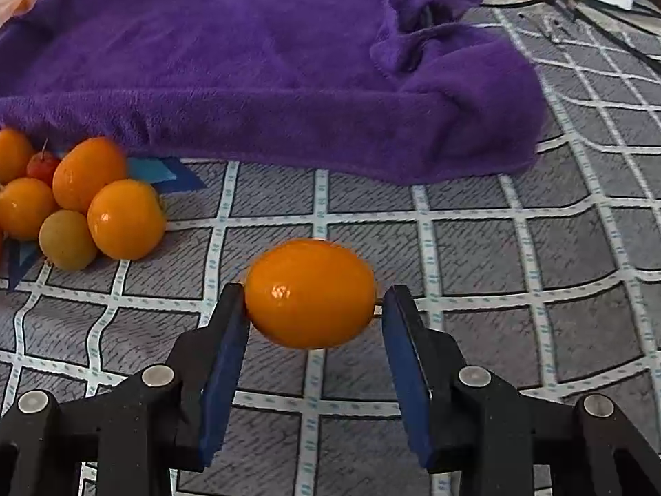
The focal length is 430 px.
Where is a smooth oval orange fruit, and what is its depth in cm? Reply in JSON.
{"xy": [312, 295], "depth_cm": 10.3}
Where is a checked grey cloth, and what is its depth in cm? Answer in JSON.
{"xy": [371, 454], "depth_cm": 11.4}
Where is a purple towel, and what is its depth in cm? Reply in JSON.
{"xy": [239, 50], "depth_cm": 25.9}
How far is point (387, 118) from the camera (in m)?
0.171
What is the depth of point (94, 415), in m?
0.065
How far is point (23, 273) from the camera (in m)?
0.165
